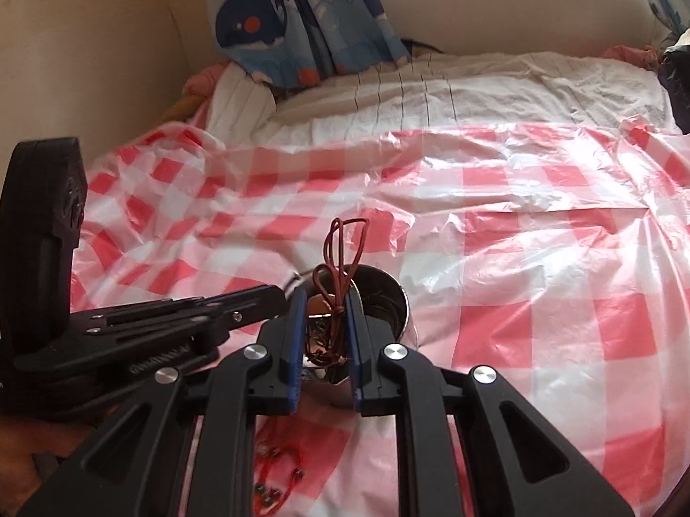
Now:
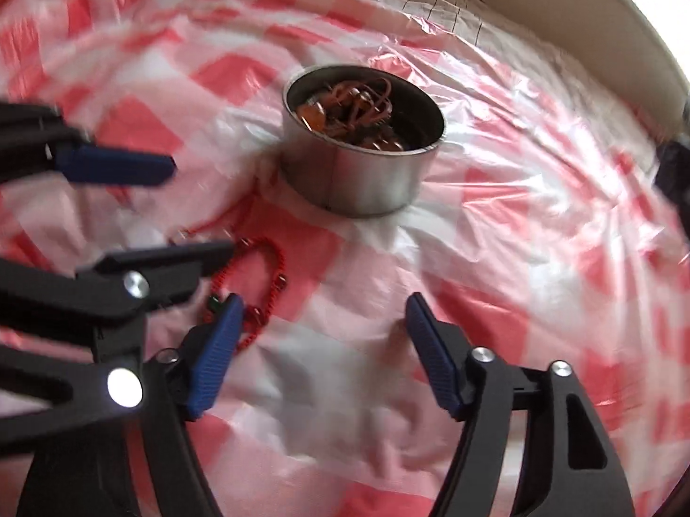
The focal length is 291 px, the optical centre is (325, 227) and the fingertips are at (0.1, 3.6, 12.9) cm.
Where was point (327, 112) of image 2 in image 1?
[317, 331]
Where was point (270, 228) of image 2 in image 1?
[294, 436]
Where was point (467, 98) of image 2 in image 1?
[452, 214]
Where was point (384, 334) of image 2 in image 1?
[383, 500]
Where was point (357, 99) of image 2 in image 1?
[331, 314]
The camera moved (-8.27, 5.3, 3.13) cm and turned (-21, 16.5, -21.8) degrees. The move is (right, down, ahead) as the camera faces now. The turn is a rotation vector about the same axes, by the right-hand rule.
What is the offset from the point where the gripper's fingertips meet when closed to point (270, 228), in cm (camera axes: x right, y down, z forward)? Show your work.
In image 1: (294, 436)
Lens distortion: too large to triangulate
Depth by eye ~ 14.8 cm
Right of the camera = (x - centre x) * depth / focal length = (270 - 325) * 14.8 / 291 = -2.8 cm
Down from the camera = (y - centre y) * depth / focal length = (228 - 227) * 14.8 / 291 = 0.1 cm
Offset = (right, down, depth) - fingertips = (-2.8, 0.1, 14.8) - (0.1, 3.6, 12.9) = (-2.9, -3.5, 1.9) cm
Between the fingers? no
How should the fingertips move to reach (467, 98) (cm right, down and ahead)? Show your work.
In image 1: (452, 214)
Lens distortion: too large to triangulate
Depth by eye ~ 25.4 cm
Right of the camera ~ 14.7 cm
Down from the camera ~ -13.4 cm
Offset = (right, down, depth) - fingertips = (14.7, -13.4, 25.4) - (0.1, 3.6, 12.9) = (14.6, -17.0, 12.5) cm
Between the fingers? no
